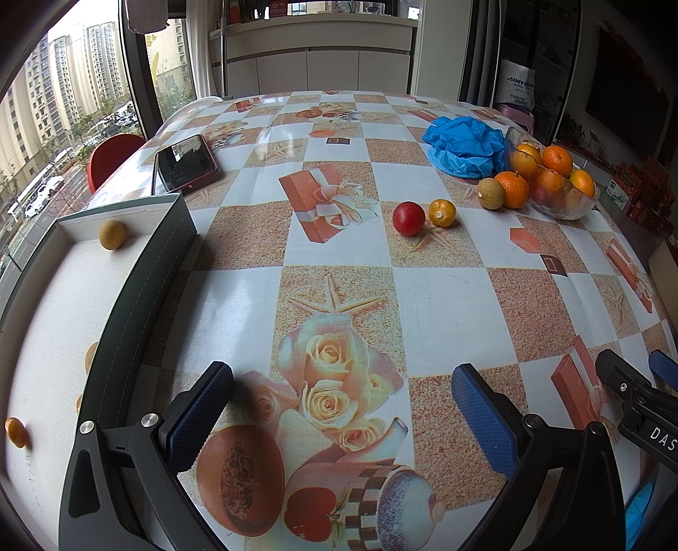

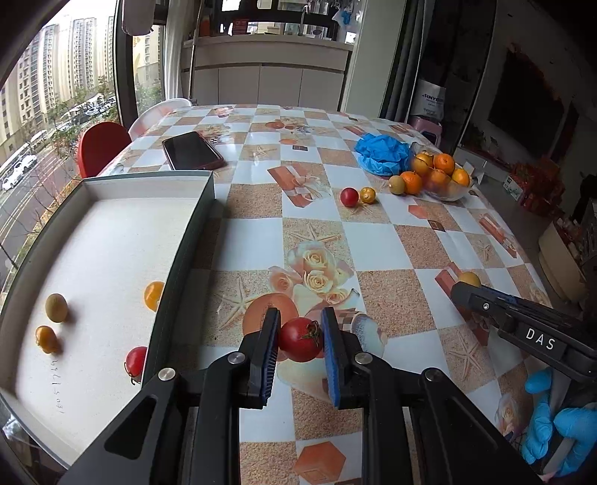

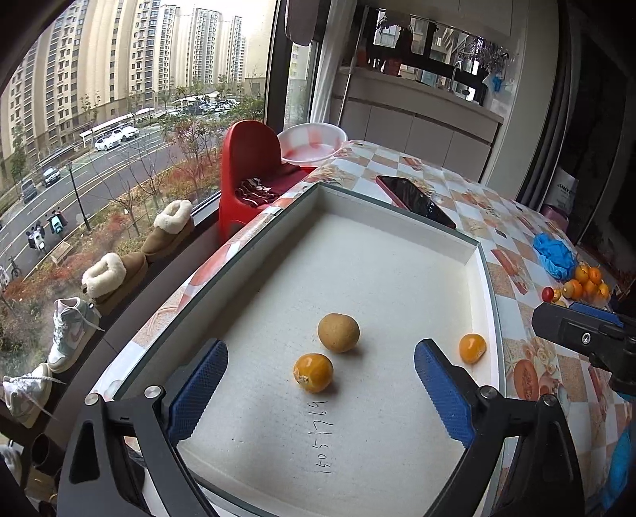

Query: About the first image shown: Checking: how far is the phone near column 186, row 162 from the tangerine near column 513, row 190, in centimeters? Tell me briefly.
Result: Best guess: 33.1 cm.
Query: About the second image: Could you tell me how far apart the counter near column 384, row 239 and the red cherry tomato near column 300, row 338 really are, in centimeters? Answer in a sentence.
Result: My estimate is 16.8 cm.
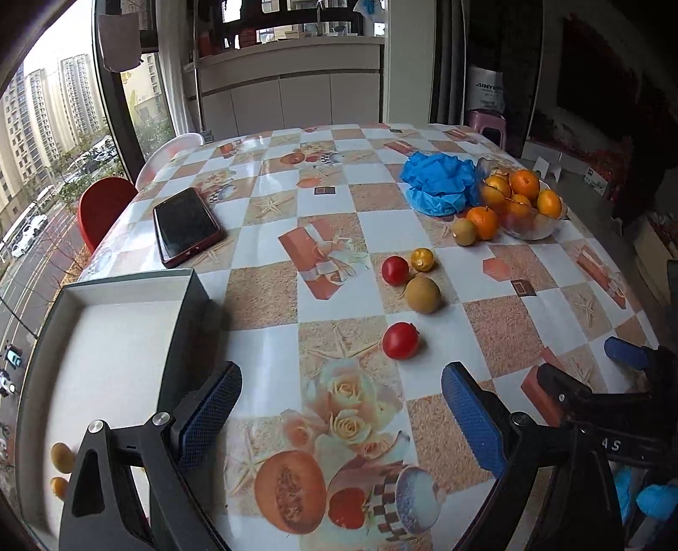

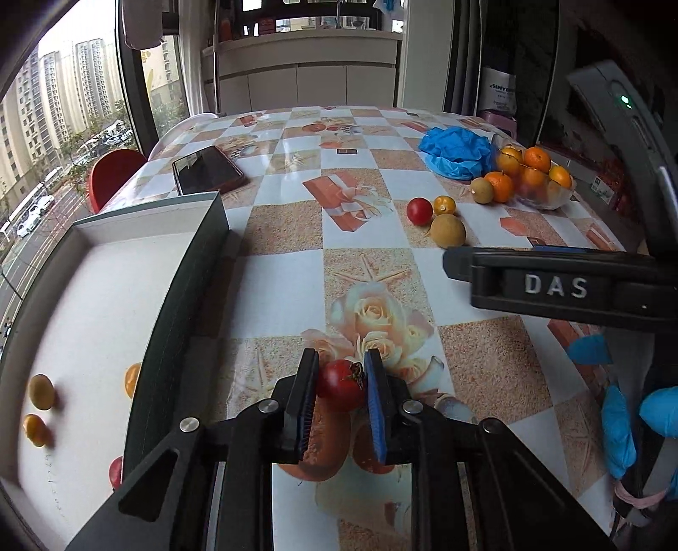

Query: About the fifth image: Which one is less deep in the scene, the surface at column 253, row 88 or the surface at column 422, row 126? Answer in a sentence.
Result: The surface at column 422, row 126 is closer to the camera.
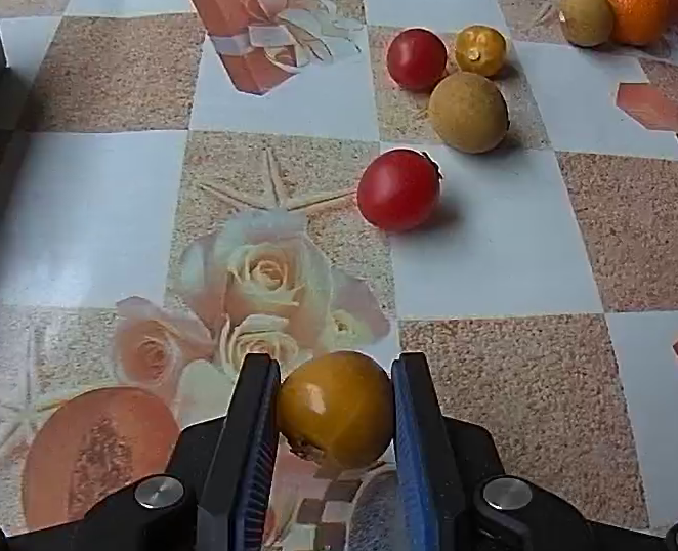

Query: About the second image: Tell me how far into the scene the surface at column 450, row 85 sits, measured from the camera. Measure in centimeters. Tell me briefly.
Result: 133.9 cm or so.
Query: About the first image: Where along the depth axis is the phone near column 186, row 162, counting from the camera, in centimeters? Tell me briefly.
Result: Looks like 22.9 cm.
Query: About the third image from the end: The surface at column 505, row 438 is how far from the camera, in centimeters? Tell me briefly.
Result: Around 5.5 cm.
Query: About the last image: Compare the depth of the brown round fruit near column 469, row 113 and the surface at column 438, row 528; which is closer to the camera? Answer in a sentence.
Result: The surface at column 438, row 528 sits closer.
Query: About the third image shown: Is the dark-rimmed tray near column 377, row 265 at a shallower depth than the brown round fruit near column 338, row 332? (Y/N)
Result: N.
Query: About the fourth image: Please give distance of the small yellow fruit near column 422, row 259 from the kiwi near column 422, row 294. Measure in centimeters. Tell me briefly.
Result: Roughly 4.4 cm in a straight line.
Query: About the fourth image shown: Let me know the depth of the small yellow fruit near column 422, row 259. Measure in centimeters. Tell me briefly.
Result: About 20.8 cm from the camera.
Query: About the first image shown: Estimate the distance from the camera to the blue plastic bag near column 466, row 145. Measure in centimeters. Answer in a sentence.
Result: It's roughly 21.4 cm from the lens.
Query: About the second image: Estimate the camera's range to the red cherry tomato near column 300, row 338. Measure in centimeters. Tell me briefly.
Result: About 10.4 cm from the camera.
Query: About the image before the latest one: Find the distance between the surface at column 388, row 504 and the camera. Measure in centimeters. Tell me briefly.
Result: Around 8.5 cm.
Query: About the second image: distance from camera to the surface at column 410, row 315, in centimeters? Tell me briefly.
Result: 17.6 cm from the camera.
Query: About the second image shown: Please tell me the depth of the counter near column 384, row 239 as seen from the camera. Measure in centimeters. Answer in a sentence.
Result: The depth is 23.4 cm.
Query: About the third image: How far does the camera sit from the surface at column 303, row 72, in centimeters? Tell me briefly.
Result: Around 131.8 cm.
